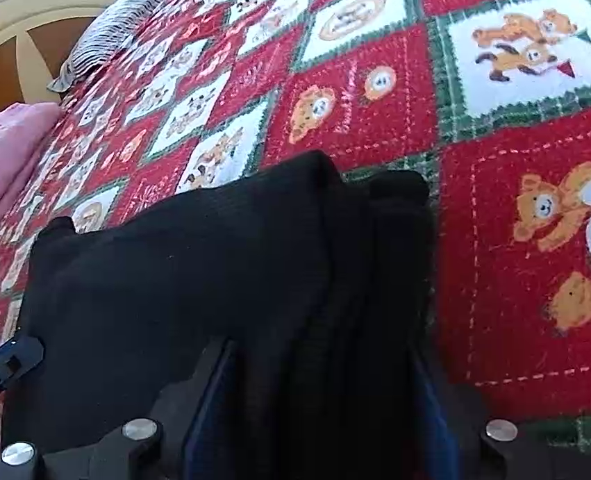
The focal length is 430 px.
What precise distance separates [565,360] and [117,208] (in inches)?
12.81

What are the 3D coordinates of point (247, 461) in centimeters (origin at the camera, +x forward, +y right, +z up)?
(9.8, -1.3, -5.6)

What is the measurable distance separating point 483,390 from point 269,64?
0.28 metres

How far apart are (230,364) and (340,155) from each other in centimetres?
10.5

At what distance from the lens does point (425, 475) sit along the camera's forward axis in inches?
3.52

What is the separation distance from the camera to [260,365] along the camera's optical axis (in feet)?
0.35

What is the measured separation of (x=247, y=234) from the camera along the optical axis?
0.13 meters

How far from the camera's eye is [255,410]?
10.1 cm

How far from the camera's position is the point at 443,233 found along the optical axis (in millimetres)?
125

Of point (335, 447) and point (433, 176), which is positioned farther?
point (433, 176)

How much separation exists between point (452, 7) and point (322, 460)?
21.7 cm

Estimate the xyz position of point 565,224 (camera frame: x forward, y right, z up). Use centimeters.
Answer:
(10.0, 7.3, 0.4)

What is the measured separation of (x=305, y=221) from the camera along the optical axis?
121mm

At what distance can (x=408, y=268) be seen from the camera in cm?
11.7

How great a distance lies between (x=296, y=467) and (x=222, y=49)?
41.8 centimetres

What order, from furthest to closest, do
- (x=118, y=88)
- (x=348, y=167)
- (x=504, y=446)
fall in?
(x=118, y=88) > (x=348, y=167) > (x=504, y=446)

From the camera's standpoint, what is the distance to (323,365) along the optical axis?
0.10 metres

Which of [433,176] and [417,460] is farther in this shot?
[433,176]

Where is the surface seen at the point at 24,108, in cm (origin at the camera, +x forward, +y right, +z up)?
(87.9, -68.5, 32.7)

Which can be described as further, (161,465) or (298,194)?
(298,194)

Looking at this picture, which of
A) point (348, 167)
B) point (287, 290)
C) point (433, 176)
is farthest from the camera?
point (348, 167)

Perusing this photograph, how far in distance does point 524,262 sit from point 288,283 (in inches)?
2.56

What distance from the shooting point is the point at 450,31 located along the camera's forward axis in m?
0.18
